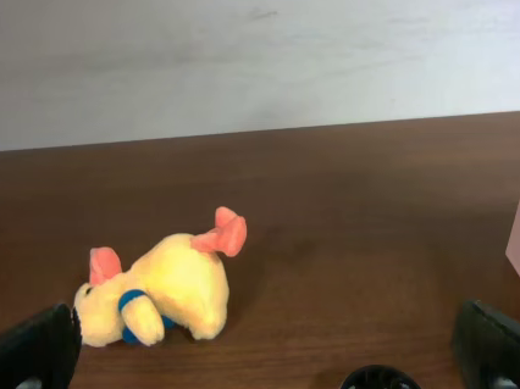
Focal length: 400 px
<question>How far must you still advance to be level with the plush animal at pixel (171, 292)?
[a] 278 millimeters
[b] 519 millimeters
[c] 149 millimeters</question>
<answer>c</answer>
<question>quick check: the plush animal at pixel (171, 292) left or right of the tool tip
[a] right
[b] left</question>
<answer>b</answer>
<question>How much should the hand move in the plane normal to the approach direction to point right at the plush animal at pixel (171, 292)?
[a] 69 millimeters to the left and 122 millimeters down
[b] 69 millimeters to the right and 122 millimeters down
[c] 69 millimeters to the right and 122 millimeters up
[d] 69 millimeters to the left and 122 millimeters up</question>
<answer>a</answer>
